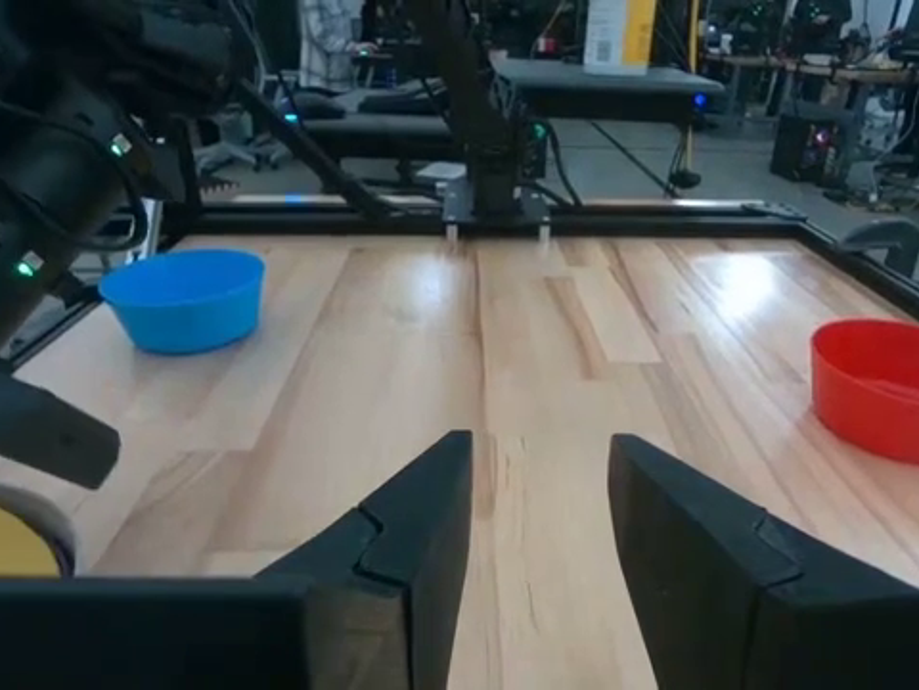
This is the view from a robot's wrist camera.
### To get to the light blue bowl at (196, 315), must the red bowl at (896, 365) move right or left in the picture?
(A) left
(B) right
(A)

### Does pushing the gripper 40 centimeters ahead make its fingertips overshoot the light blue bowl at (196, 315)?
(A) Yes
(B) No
(A)

